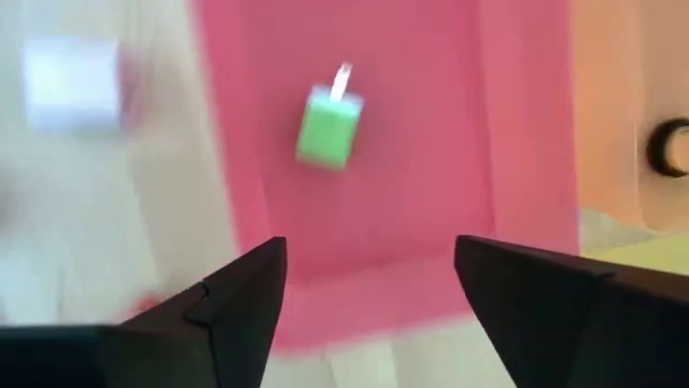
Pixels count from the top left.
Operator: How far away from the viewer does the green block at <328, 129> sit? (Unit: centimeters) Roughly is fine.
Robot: 20 centimeters
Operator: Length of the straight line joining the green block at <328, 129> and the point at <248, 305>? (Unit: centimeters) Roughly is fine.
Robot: 14 centimeters
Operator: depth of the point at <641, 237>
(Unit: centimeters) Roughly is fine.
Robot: 29 centimeters
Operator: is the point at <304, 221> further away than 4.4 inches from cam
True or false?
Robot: True
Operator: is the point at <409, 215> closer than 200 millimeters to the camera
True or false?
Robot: False
